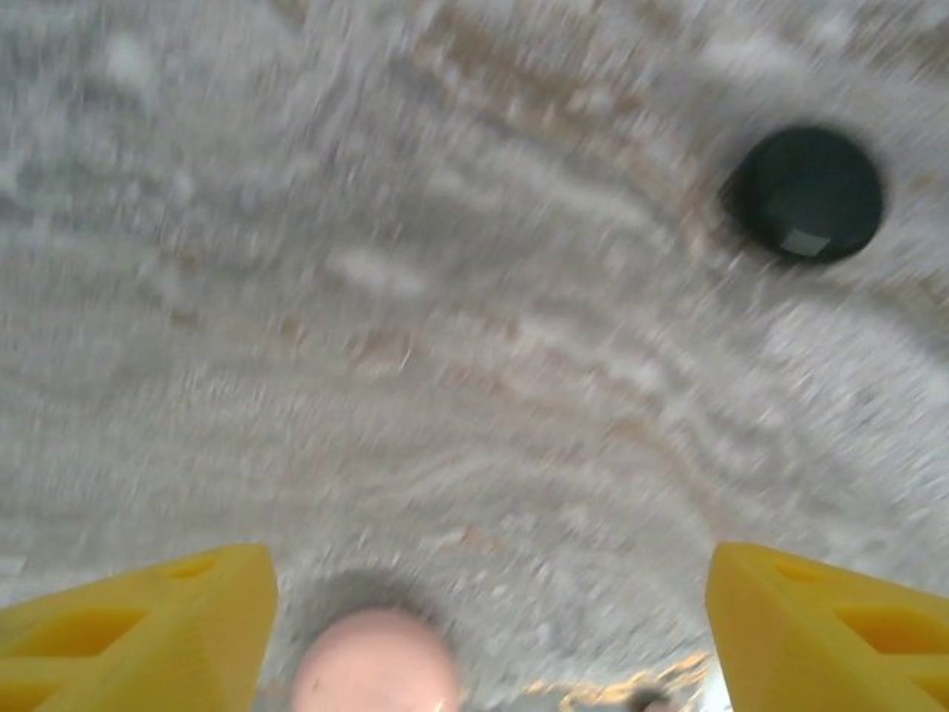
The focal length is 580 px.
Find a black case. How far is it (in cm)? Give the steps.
Pixel: (808, 193)
Endpoints: (748, 151), (870, 239)
Apparent span = √((870 − 748)² + (239 − 151)²) = 150 px
Physical span ≈ 4.8 cm
Depth = focal length × physical span ÷ apparent span = 580 × 4.8 ÷ 150 = 18.6 cm
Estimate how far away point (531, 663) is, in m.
0.19
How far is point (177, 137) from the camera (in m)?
0.19
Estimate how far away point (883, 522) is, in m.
0.20
